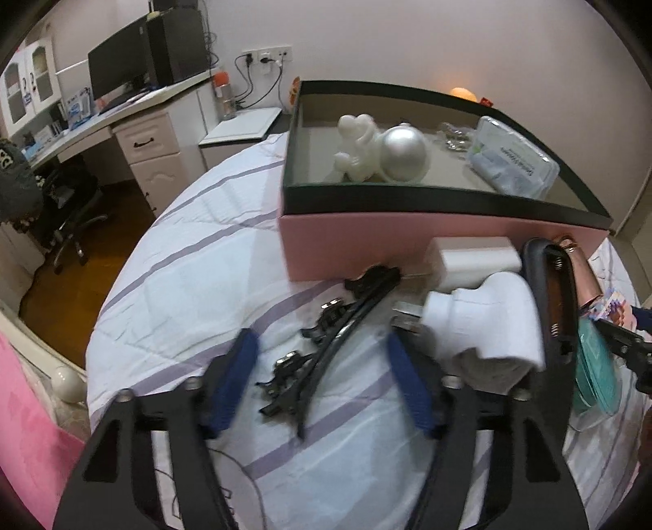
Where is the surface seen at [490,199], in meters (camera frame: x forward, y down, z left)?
(0.095, -0.032, -0.080)

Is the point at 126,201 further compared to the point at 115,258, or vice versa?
the point at 126,201

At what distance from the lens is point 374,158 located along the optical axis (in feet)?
0.489

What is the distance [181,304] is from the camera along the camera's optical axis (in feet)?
0.402

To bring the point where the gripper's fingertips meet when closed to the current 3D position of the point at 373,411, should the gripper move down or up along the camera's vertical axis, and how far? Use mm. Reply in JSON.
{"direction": "down", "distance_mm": 26}

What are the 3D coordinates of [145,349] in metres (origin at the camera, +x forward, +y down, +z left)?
(0.105, 0.043, 0.093)

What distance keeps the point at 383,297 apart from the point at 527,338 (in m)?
0.075

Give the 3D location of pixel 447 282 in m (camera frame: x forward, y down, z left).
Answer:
(0.102, 0.006, -0.057)

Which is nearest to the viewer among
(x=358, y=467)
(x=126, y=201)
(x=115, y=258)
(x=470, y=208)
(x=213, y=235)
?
(x=358, y=467)

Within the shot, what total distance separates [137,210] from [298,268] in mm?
1740

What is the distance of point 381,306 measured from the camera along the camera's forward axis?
123mm

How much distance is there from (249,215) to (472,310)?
146 millimetres

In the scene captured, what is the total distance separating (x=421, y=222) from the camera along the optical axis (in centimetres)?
10.3

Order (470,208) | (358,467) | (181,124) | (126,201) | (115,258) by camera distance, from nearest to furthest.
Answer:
(358,467)
(470,208)
(181,124)
(115,258)
(126,201)

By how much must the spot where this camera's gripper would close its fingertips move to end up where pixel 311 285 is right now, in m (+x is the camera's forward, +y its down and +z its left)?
(0.001, -0.026, 0.004)

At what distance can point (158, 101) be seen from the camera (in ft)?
1.946

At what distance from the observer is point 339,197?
96 millimetres

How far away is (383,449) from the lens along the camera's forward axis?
0.269ft

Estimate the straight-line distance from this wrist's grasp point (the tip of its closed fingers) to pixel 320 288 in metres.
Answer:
0.024

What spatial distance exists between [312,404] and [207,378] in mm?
45

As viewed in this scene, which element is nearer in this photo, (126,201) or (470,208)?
(470,208)

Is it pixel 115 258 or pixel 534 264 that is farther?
pixel 115 258

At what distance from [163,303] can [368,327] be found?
11.4 centimetres

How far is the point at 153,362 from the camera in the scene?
3.99 inches

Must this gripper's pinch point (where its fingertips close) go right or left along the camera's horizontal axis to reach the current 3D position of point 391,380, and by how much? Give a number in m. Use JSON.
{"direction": "right", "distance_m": 0.032}

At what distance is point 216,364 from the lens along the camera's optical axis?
8.3 centimetres

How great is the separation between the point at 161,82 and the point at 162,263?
3.609 ft
